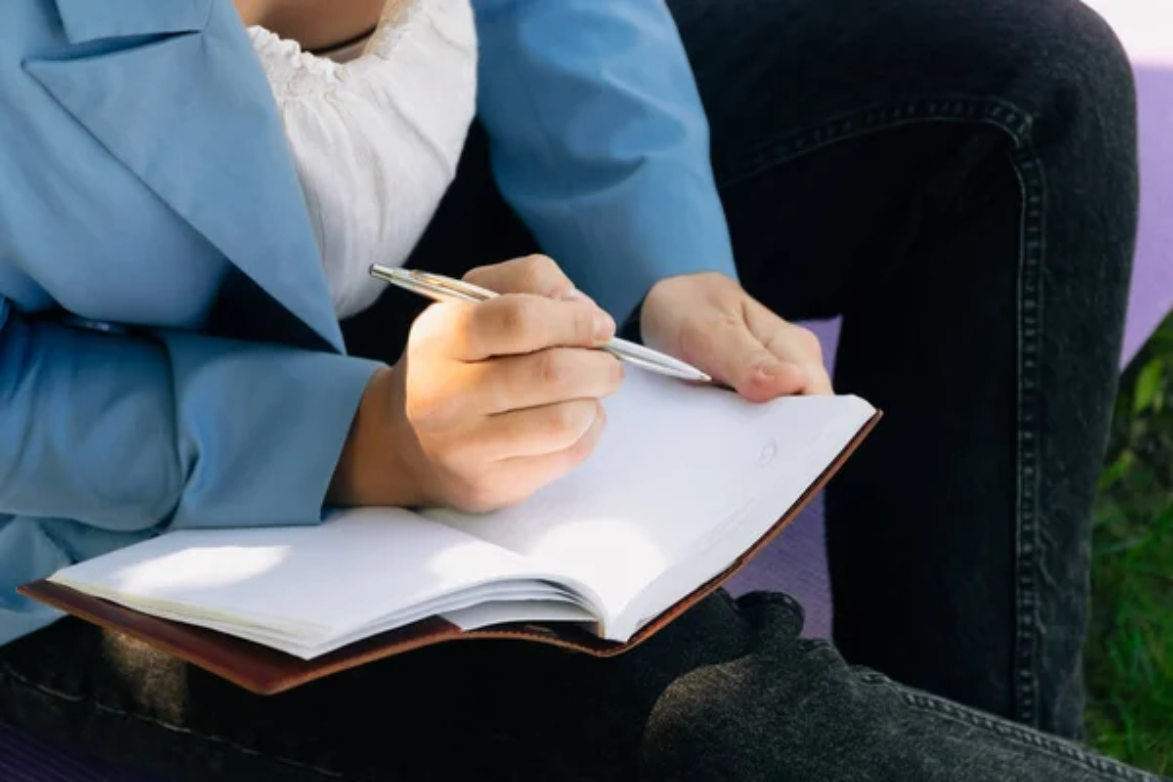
Which is larger in absolute terms, the open notebook at (485, 565) or the silver pen at (476, 296)? Tell me briefly. Answer: The open notebook.
What is the real-world size of the brown leather notebook cover at (376, 648) at its longest? No need to be exact. Tell me briefly. Answer: Around 30 centimetres long.
Tell me the distance from the viewpoint to the brown leather notebook cover at (376, 648). No need to be exact. Tell me briefly. Answer: That's 72 centimetres.
How much distance separates the camera from the open notebook at (485, 565)? No need to be exact. Tell me briefly. Answer: Somewhere near 75 centimetres.
